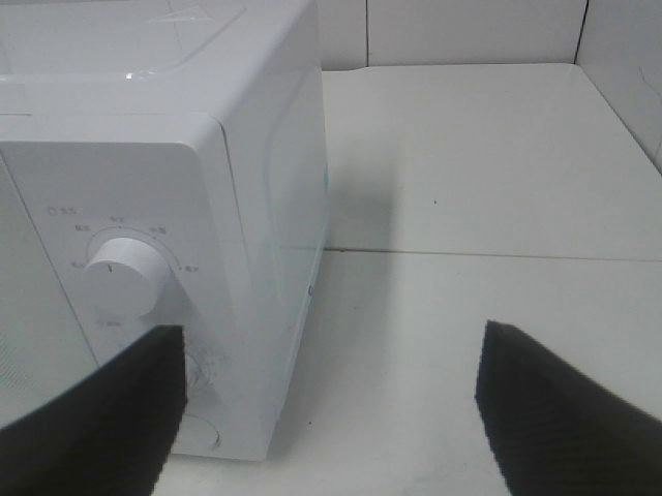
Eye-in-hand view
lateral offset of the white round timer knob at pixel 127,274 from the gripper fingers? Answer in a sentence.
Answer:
With respect to the gripper tips, the lateral displacement of the white round timer knob at pixel 127,274 is 9.3 cm to the left.
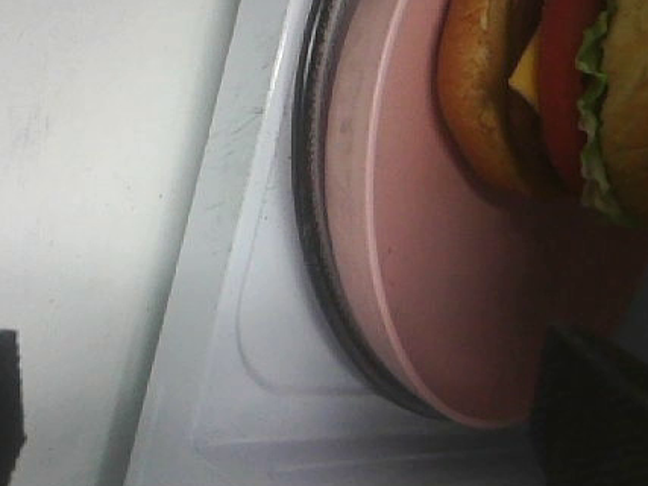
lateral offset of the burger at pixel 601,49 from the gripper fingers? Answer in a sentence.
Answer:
With respect to the gripper tips, the lateral displacement of the burger at pixel 601,49 is 10.3 cm to the right.
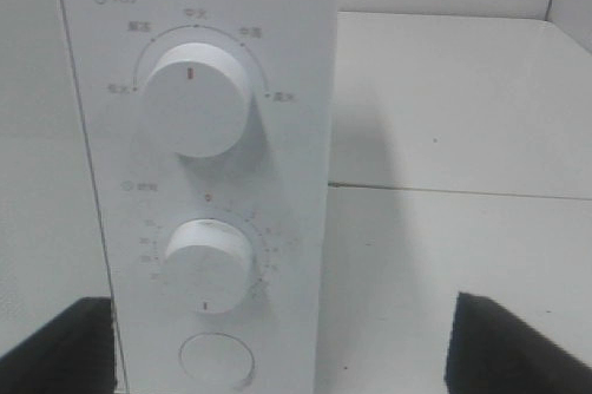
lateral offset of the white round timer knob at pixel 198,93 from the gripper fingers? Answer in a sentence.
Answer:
With respect to the gripper tips, the lateral displacement of the white round timer knob at pixel 198,93 is 2.6 cm to the left.
